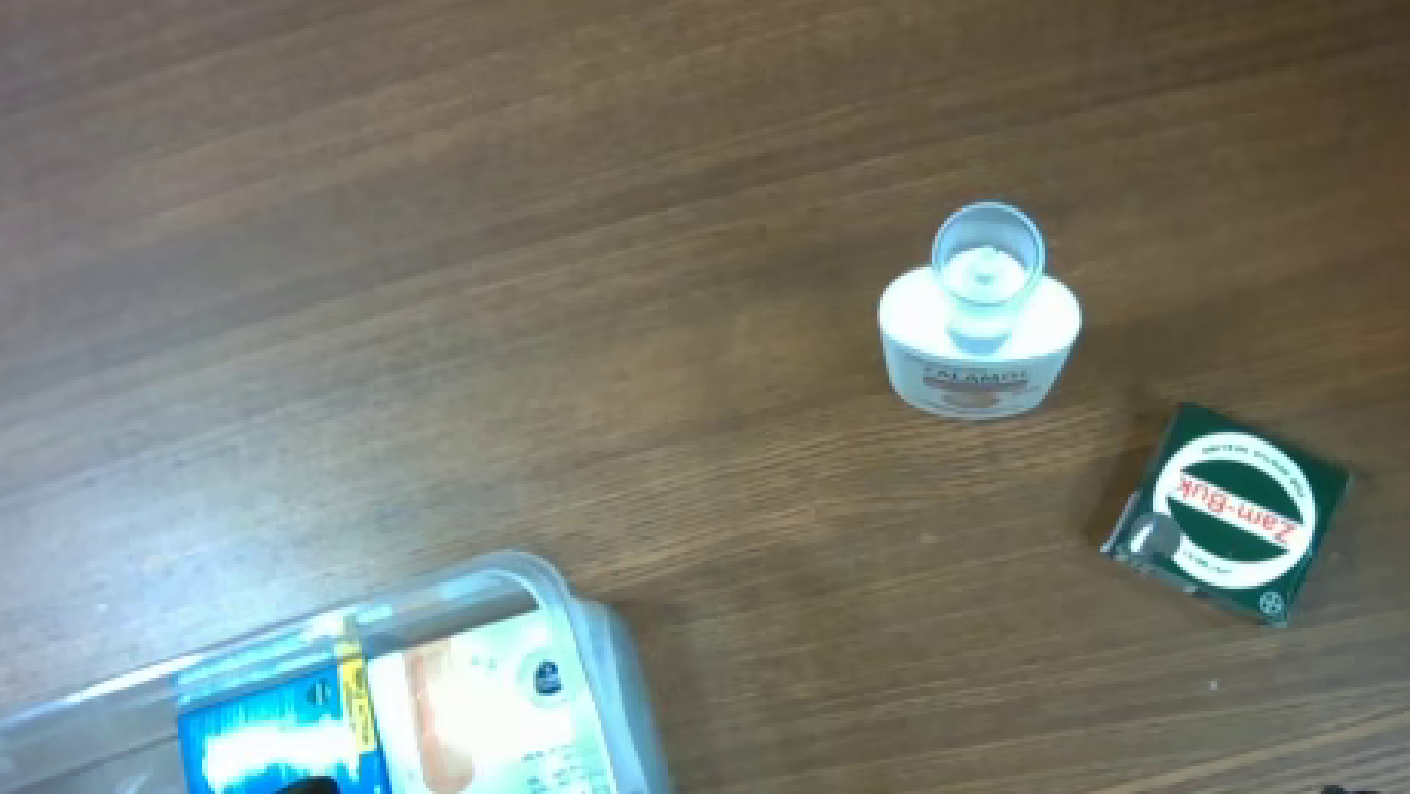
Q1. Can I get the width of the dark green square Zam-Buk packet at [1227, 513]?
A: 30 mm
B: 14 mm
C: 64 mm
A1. C

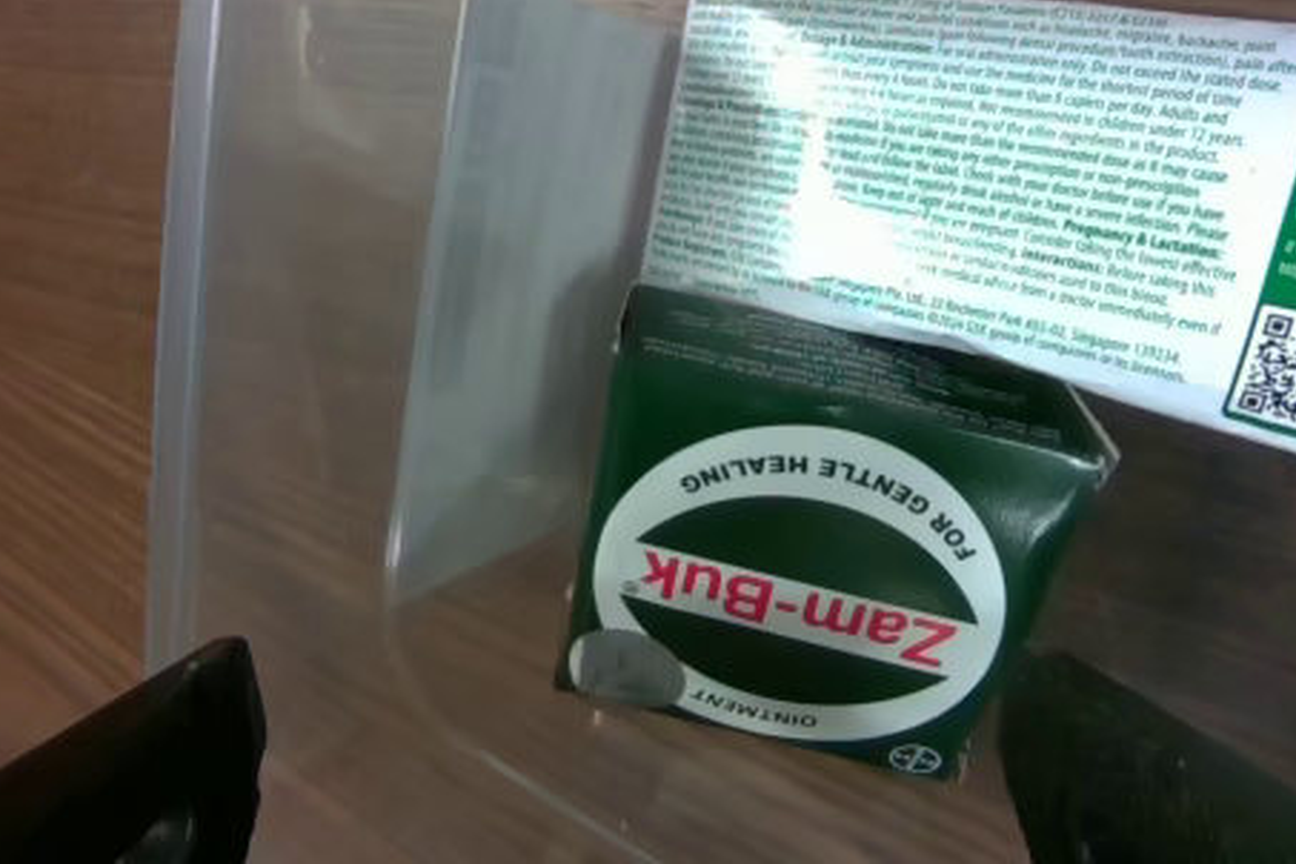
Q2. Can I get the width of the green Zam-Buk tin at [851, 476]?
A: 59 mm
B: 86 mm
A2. A

